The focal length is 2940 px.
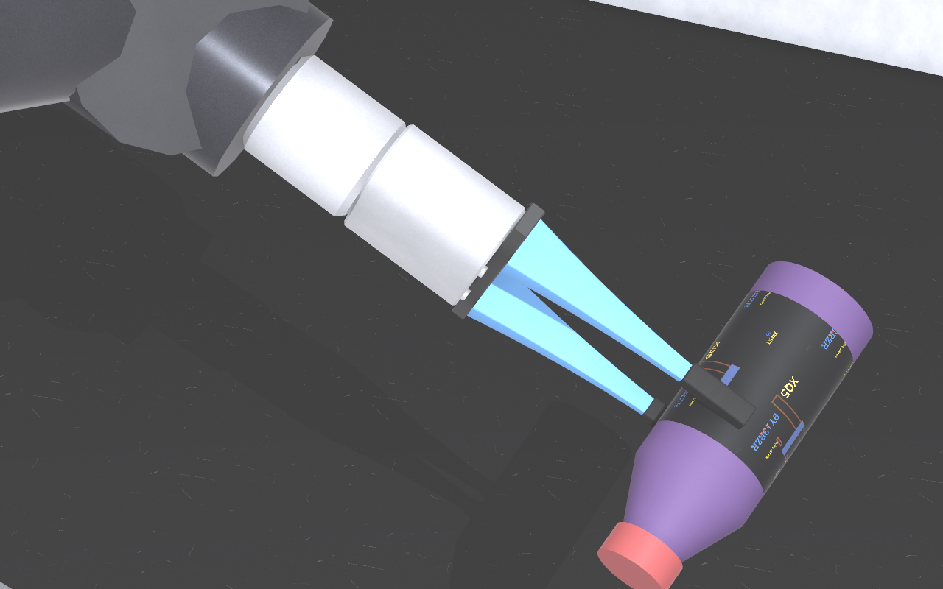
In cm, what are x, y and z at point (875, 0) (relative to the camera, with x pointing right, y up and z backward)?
(57.0, 41.5, -414.2)

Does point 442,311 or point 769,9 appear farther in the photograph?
point 769,9

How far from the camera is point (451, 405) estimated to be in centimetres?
316.5

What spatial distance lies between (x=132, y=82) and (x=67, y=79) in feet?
0.099

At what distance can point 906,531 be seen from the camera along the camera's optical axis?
2888 mm

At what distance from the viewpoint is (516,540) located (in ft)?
9.462

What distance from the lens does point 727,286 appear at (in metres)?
3.448

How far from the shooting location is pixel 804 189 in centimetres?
372.8

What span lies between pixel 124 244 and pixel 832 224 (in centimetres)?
87.0

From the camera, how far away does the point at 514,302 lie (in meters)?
1.153

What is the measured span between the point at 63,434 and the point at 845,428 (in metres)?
0.828

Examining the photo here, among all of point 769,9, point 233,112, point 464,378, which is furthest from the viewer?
point 769,9

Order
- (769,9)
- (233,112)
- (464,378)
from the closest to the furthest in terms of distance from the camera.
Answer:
(233,112) → (464,378) → (769,9)

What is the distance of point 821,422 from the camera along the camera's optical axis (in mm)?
3114

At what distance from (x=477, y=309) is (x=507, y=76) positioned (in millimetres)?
3010

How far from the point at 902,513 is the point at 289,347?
75.8 centimetres

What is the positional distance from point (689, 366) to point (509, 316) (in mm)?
86

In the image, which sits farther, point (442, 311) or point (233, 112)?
point (442, 311)

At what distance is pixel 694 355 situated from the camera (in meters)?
3.274

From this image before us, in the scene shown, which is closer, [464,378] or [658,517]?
[658,517]

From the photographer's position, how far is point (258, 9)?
1.098m

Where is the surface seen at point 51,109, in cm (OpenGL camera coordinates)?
(-57.8, 25.5, -404.4)

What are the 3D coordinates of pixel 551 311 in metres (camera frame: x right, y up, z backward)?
(0.031, -0.007, -1.155)
